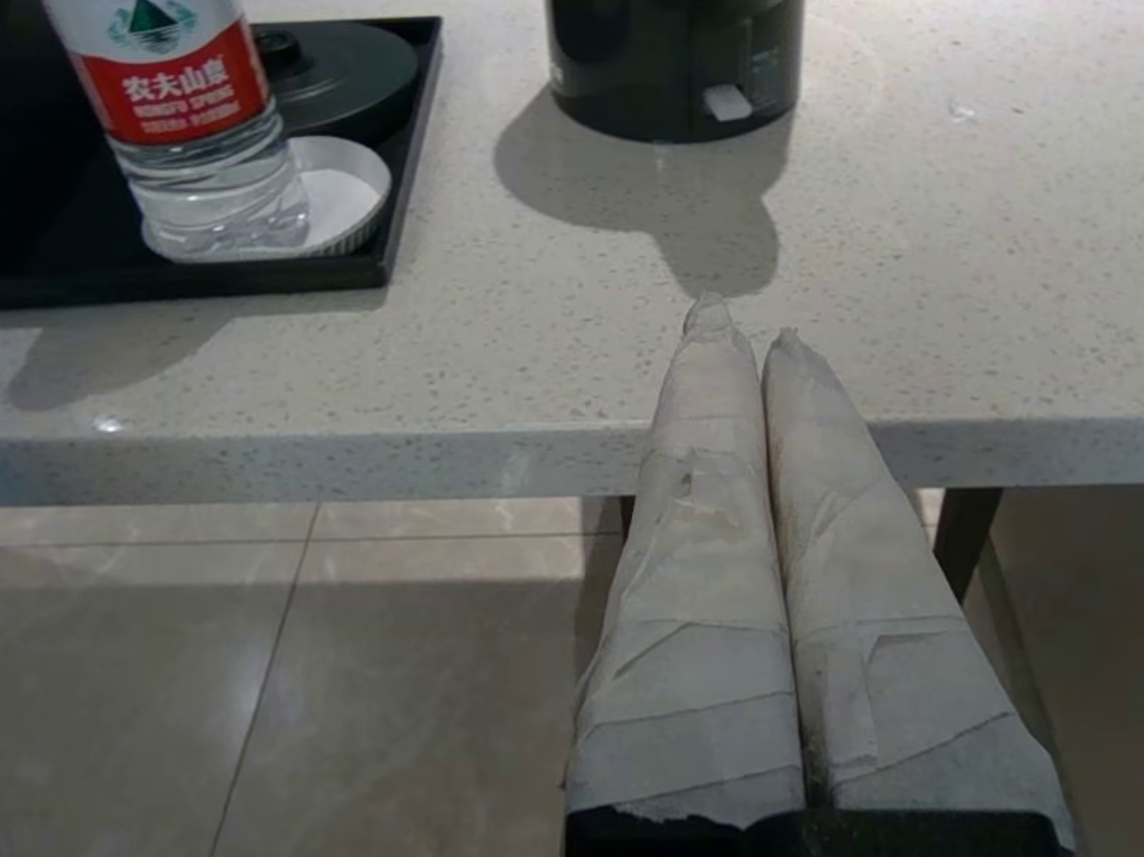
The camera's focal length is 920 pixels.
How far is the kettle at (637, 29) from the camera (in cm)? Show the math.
True size ~ 11.3 cm
Endpoints: (549, 29), (802, 29)
Apparent size = 802 - 549 = 253 px
Depth = focal length * true size / apparent size = 920 * 11.3 / 253 = 41.1 cm
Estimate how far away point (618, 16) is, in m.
0.387
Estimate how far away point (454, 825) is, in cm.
106.6
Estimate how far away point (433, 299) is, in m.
0.339
